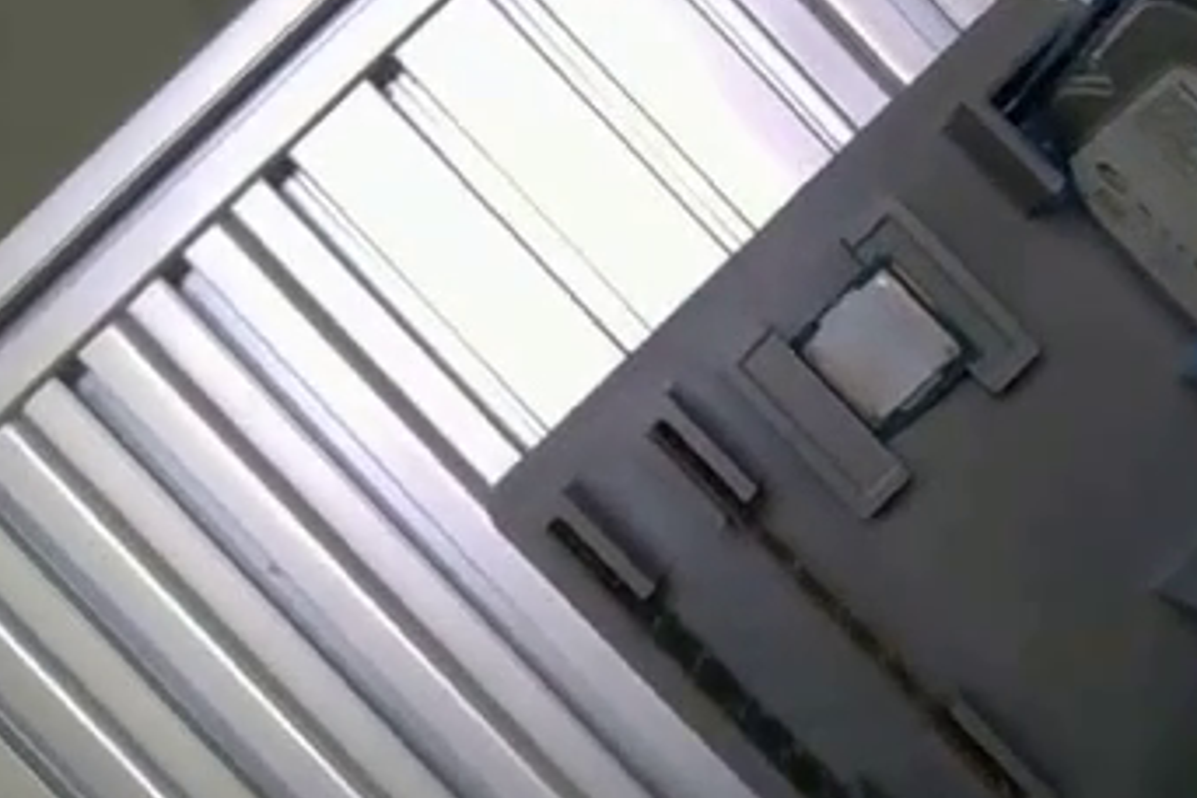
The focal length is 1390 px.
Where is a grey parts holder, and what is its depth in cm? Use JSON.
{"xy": [901, 477], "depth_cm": 35.9}
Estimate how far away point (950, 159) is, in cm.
36.6
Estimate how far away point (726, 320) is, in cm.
36.7
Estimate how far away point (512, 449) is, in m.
0.375
